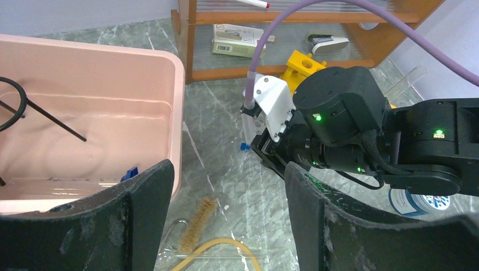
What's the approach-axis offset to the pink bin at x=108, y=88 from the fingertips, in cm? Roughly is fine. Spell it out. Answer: twenty-two centimetres
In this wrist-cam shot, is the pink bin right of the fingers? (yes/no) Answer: no
